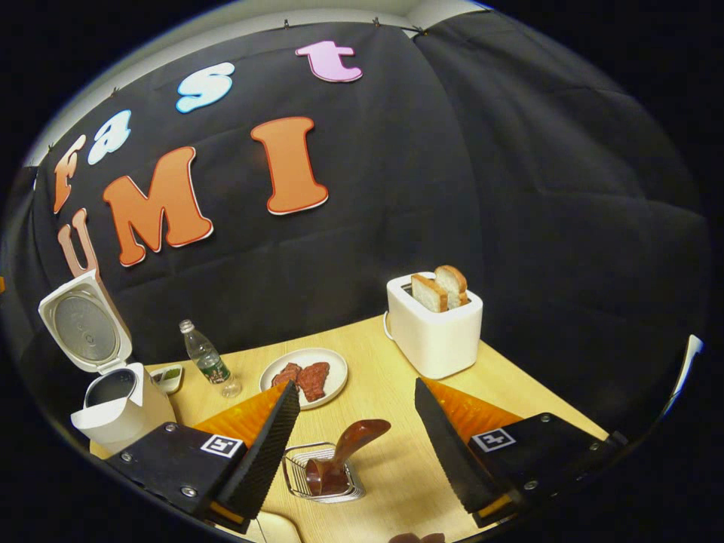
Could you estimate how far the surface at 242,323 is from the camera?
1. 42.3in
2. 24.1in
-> 2
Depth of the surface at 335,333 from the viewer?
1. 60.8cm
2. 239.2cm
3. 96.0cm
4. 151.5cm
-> 1
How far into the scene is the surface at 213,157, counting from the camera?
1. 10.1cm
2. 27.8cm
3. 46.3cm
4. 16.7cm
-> 3
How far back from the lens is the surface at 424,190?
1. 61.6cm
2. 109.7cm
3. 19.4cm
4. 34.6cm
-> 1
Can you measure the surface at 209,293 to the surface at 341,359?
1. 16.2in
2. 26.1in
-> 1
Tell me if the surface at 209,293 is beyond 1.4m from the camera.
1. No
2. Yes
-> 1
